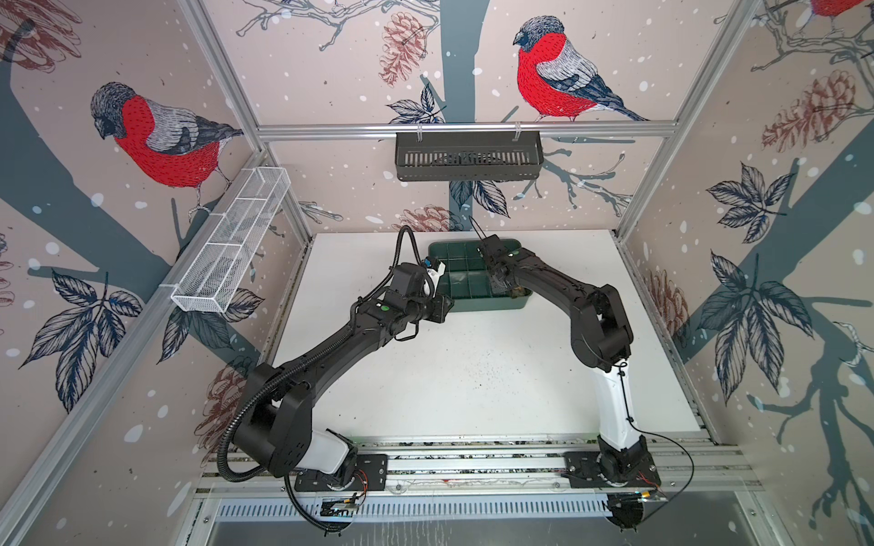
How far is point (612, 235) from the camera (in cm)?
123.4
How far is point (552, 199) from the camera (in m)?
1.169
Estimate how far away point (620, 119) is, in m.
0.941
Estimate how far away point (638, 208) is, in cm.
115.9
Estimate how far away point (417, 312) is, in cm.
70.4
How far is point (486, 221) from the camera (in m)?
1.234
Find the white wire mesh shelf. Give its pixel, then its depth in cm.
(208, 284), 70.6 cm
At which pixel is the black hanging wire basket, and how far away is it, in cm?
(425, 160), 106.8 cm
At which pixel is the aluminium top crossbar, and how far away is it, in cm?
(505, 130), 92.2 cm
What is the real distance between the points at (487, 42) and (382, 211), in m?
0.621
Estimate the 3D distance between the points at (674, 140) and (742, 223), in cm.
34.4
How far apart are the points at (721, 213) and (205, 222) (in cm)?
121.3
